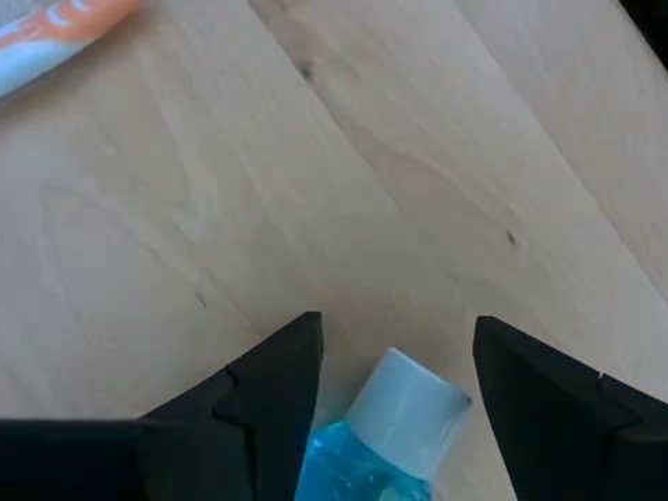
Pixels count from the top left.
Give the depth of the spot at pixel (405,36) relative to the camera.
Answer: Looks like 11.4 cm.
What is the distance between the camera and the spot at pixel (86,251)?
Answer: Somewhere near 10.3 cm.
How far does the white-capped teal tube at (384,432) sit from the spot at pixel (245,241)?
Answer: About 5.4 cm, straight-line.
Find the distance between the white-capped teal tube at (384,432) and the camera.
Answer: Somewhere near 9.9 cm.
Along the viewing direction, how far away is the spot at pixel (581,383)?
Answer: It's about 6.9 cm away.
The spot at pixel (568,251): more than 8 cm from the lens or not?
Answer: yes
